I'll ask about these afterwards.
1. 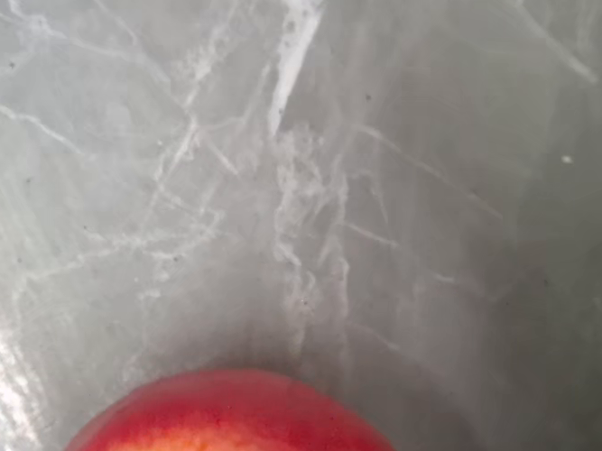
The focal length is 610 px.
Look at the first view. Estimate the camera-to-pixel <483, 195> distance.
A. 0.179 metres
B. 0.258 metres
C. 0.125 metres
C.
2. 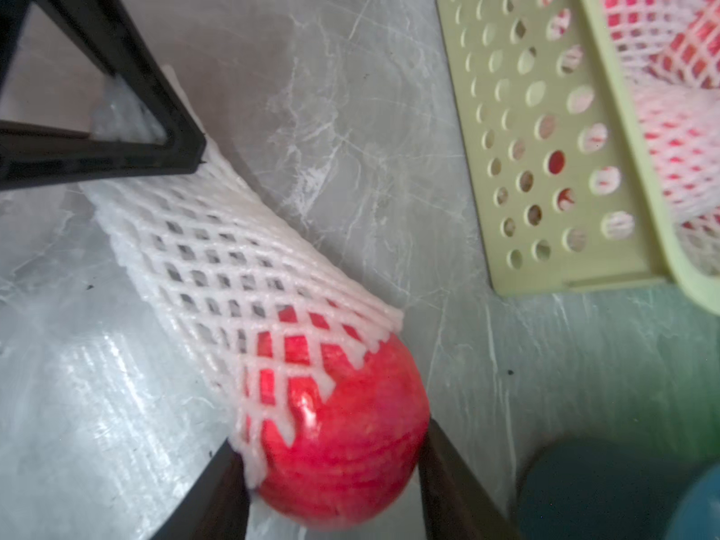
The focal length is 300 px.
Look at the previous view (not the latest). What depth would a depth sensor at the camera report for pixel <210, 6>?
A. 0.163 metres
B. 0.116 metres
B.
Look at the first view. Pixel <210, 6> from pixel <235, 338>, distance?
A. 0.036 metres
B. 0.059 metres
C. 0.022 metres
B.
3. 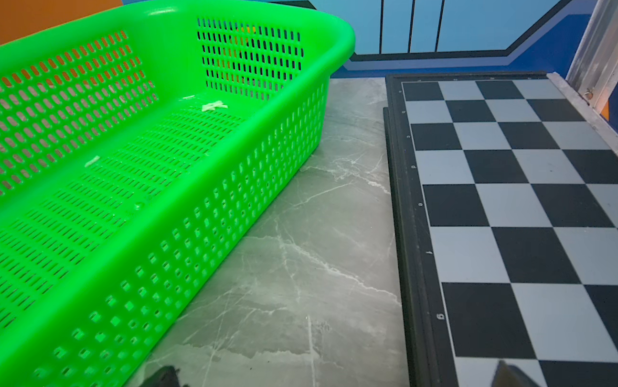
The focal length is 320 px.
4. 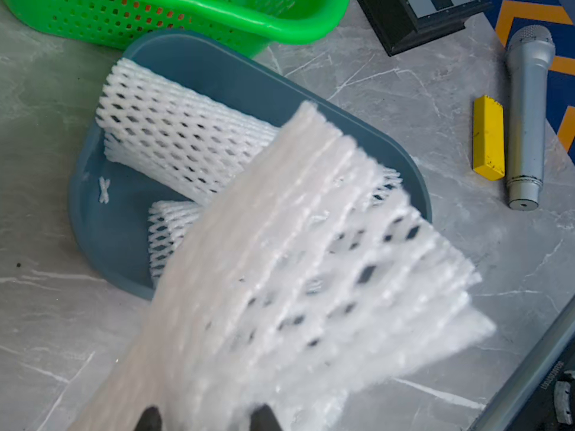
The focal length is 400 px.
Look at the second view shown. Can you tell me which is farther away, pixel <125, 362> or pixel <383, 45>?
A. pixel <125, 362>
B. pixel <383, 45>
B.
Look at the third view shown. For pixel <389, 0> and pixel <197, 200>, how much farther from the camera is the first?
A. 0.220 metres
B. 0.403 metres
A.
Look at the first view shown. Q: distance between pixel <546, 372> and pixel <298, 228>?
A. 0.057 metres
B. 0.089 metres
A.
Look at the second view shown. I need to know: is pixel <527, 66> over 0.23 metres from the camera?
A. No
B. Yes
A.
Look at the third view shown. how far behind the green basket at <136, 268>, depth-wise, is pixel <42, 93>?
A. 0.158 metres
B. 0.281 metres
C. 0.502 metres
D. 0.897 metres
A.
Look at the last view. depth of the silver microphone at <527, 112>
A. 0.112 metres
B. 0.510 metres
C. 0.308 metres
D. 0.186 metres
B.
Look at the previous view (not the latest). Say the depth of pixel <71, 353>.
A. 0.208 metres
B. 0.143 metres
B.
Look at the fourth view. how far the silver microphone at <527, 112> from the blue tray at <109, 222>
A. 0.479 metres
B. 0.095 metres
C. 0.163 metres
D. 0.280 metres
A.
